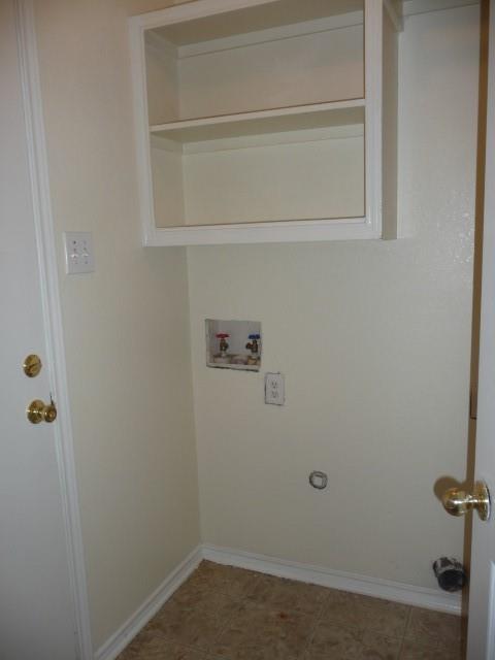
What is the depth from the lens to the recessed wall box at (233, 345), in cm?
213.3
